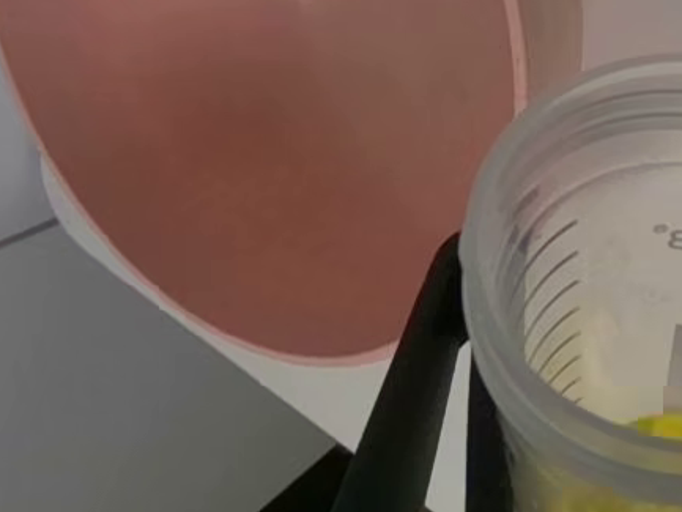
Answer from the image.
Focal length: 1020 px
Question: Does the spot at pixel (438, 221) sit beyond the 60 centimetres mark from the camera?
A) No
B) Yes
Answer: A

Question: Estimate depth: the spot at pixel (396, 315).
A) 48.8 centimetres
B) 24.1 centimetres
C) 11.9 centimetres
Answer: B

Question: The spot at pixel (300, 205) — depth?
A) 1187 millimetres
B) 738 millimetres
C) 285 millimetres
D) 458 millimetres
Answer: C

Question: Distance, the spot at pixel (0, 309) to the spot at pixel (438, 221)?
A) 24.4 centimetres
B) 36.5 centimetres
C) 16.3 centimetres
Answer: A

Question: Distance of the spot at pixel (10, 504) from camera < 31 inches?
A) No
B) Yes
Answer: B

